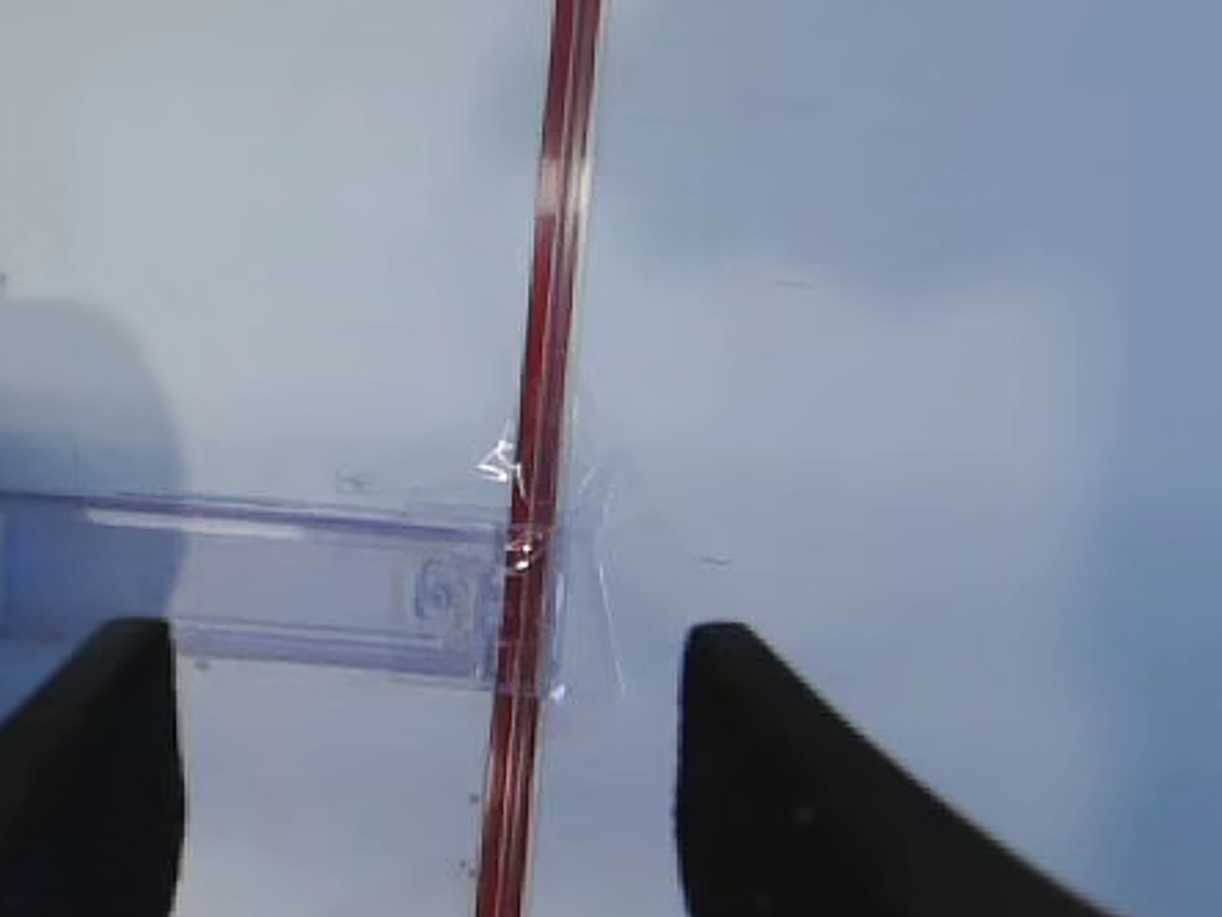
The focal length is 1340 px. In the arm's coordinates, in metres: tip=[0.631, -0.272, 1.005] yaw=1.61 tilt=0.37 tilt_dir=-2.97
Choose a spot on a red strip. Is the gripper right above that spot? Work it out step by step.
Red strip: pixel (529, 582)
Where the gripper would land: (466, 490)
Gap right in the image ~ 0.014 m
Gap up in the image ~ -0.022 m
Image right, in the arm's axes = (cos(yaw), sin(yaw)) = (cos(1.61), sin(1.61)) = (-0.039, 0.999)
Image up, in the arm's axes = (-sin(yaw), cos(yaw)) = (-0.999, -0.039)
Move = gap right * image right + gap up * image up = 0.014 * (-0.039, 0.999) + (-0.022) * (-0.999, -0.039) = (0.021, 0.015) m
Goal = tip + move = (0.631, -0.272) + (0.021, 0.015) = (0.652, -0.257) m
Length of the move = sqrt(0.021**2 + 0.015**2) = 0.026 m
Lined up (within 0.02 m)? 0.026 >= 0.02, so no
